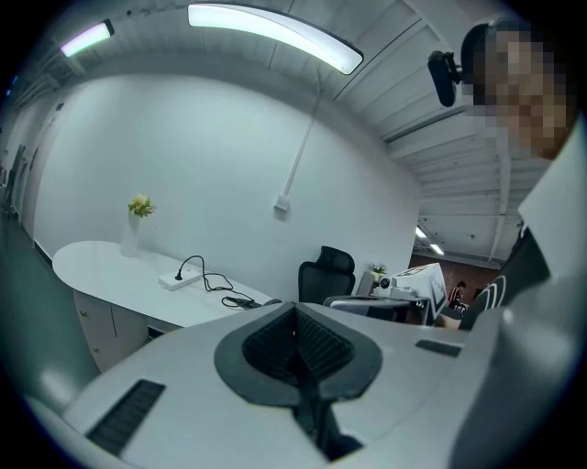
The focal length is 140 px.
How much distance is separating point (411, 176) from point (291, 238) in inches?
80.42

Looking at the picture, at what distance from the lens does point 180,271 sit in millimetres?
515

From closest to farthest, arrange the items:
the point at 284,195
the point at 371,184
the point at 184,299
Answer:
1. the point at 184,299
2. the point at 284,195
3. the point at 371,184

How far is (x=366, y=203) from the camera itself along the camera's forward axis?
1266 mm

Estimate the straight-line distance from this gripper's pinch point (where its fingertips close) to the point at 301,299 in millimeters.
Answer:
906

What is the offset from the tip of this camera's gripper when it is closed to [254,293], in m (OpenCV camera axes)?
(-0.234, 0.291, 0.639)

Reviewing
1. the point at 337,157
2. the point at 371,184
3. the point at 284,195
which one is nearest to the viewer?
the point at 284,195

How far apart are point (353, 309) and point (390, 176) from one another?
6.051ft

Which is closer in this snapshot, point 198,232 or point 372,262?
point 198,232

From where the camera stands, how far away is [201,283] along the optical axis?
0.619m

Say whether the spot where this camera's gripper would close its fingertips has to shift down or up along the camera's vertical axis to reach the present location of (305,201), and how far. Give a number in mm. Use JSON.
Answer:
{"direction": "up", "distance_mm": 303}

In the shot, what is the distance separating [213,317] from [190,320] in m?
0.086

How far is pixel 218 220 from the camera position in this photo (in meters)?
0.845

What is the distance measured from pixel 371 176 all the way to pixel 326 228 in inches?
31.31

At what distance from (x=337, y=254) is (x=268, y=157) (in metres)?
0.891

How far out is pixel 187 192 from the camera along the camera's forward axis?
762mm

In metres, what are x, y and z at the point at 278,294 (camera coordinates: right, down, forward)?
(-0.117, 0.463, 1.006)

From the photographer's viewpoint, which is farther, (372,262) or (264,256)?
(372,262)

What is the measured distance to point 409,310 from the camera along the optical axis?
13.4 cm

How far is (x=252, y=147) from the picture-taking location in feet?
2.908

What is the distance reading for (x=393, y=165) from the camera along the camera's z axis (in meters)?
1.423

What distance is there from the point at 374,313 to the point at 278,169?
1024 millimetres

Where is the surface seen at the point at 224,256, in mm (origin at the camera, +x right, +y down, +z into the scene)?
(-465, 146, 866)

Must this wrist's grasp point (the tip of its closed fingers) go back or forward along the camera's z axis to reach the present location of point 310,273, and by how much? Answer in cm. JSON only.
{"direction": "forward", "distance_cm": 84.2}

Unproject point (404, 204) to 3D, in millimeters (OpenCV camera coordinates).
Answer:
(1449, -390, 1520)

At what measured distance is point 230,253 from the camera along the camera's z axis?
0.880 meters
